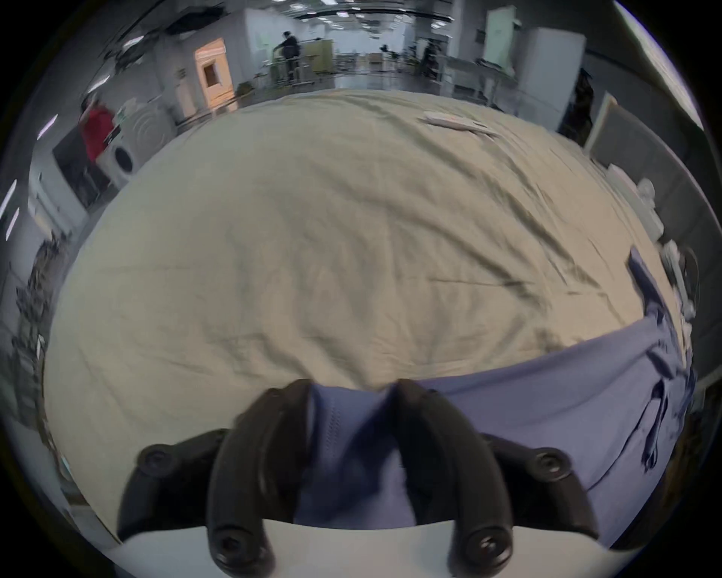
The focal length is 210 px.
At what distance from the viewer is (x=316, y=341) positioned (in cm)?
12.0

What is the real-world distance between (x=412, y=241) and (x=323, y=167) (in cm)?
14.4

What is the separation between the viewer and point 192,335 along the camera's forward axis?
0.123 m

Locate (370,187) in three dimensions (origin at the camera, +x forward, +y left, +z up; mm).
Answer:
(189, -8, 98)

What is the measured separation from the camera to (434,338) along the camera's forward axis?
0.118 meters

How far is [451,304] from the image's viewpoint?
12.8 centimetres

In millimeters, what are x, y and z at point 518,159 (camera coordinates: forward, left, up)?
(246, -261, 216)

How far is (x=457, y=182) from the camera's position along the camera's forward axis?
0.641 feet

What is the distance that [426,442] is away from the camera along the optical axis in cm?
6.1

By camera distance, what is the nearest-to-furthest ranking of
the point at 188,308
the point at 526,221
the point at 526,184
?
the point at 188,308 → the point at 526,221 → the point at 526,184

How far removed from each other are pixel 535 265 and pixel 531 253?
14 millimetres

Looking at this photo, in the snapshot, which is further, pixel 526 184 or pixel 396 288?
pixel 526 184

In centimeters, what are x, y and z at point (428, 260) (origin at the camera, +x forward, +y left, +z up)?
(14.5, -4.8, 2.0)

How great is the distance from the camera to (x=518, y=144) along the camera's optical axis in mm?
290

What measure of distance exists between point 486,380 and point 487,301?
0.052 meters

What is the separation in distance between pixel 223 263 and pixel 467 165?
0.946 ft

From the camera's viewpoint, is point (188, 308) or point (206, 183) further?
point (206, 183)

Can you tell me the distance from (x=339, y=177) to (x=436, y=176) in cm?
10.4

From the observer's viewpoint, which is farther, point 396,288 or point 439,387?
point 396,288

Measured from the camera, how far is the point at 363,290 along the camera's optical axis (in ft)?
0.445

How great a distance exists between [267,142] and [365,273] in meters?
0.311

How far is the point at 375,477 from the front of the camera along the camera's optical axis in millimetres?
80

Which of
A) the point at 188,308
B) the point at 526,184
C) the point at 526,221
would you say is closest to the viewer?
the point at 188,308
